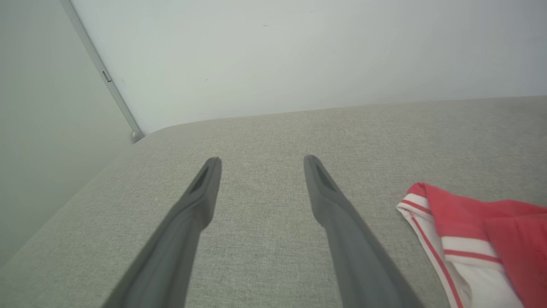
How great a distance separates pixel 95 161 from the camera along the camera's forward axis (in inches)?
25.78

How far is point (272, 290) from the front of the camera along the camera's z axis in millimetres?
166

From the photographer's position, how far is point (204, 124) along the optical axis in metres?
0.469

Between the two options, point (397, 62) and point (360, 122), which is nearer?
point (360, 122)

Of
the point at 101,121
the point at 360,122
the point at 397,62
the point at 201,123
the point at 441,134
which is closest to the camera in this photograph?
the point at 441,134

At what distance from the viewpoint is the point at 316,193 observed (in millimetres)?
86

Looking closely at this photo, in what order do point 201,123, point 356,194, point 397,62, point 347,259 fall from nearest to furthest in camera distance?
1. point 347,259
2. point 356,194
3. point 201,123
4. point 397,62

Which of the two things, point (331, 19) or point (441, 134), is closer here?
point (441, 134)

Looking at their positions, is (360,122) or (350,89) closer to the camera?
(360,122)

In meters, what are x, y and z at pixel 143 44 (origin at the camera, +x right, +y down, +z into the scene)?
(-0.399, -0.311, 0.623)

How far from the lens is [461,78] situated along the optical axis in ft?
1.764

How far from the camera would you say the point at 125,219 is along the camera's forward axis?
9.96 inches

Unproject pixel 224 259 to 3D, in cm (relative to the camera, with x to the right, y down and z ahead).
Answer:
(-4.6, 10.5, 19.2)

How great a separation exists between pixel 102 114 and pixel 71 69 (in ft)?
0.507

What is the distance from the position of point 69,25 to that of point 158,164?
606mm

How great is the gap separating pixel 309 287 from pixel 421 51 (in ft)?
1.997

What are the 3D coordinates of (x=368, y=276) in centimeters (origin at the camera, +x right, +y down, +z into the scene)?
(2.5, 3.5, 5.5)

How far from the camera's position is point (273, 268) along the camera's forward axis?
0.180m

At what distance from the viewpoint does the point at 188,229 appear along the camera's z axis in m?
0.075

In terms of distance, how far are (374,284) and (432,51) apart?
0.655 m

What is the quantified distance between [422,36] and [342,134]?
0.397 m

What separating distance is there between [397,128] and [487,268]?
214 millimetres

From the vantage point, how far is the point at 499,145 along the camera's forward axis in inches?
9.93
